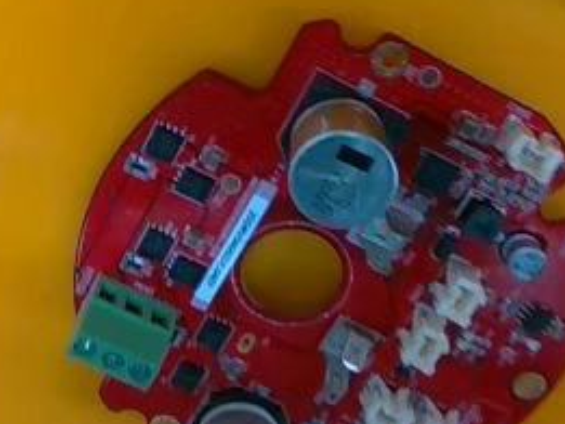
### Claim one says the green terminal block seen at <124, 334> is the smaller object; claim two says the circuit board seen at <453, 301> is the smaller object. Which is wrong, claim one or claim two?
claim two

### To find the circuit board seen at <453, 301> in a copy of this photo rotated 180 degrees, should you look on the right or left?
left

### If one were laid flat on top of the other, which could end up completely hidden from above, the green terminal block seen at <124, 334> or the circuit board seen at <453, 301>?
the green terminal block

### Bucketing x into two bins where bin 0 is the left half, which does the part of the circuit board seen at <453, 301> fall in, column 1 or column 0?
column 1

